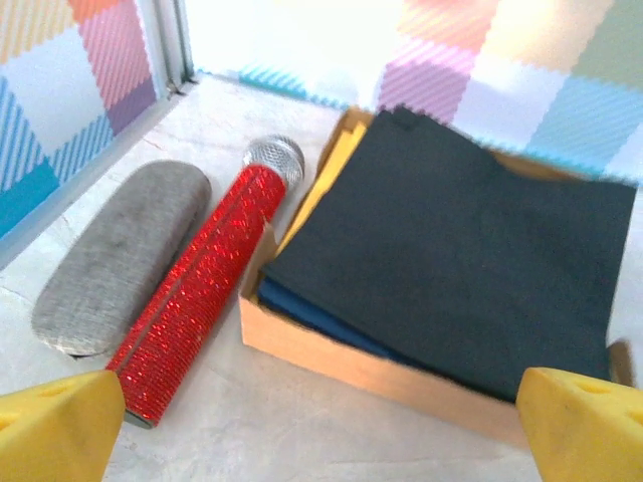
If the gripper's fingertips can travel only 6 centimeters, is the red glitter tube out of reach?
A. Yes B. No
A
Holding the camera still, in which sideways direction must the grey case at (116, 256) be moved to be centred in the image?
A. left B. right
B
